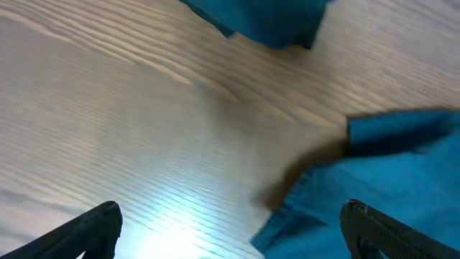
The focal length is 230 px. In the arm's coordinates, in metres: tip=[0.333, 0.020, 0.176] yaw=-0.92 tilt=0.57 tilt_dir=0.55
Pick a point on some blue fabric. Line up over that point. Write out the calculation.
Blue fabric: at (278, 22)
Going straight down, the gripper lands at: (220, 175)
Error right in the image ≈ 0.051 m
Error up in the image ≈ 0.150 m
Image right, in the arm's axes = (cos(yaw), sin(yaw)) = (cos(-0.92), sin(-0.92)) = (0.606, -0.796)
Image up, in the arm's axes = (-sin(yaw), cos(yaw)) = (0.796, 0.606)
Move = error right × image right + error up × image up = 0.051 × (0.606, -0.796) + 0.150 × (0.796, 0.606) = (0.150, 0.050) m
Target = tip + move = (0.333, 0.020) + (0.150, 0.050) = (0.483, 0.070) m
Distance to move = √(0.150² + 0.050²) = 0.158 m
Lined up before moving (within 0.02 m)? 0.158 ≥ 0.02, so no
